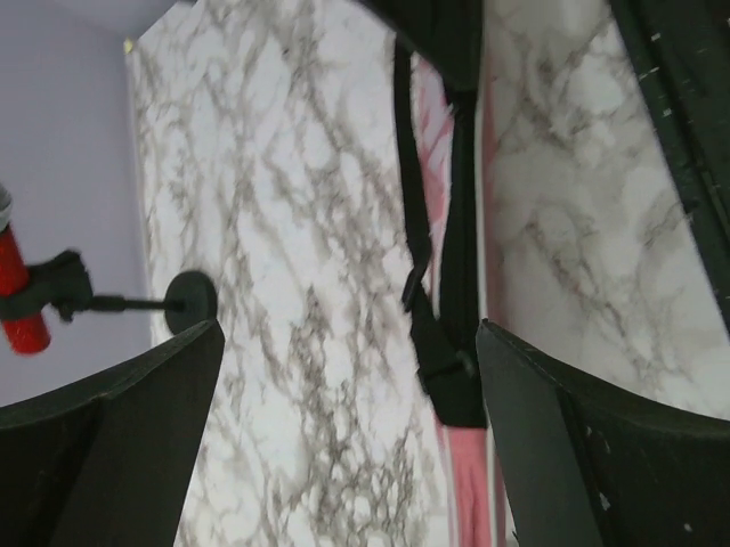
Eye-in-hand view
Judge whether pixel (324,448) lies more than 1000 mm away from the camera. No.
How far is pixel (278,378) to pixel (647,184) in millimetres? 444 mm.
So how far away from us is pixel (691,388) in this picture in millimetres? 337 mm.
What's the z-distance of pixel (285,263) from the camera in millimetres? 569 mm.
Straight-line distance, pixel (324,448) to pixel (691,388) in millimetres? 364 mm.
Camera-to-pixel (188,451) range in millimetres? 122 mm.
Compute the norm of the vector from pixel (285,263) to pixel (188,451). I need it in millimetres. 455 mm.
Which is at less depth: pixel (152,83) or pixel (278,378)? Pixel (278,378).
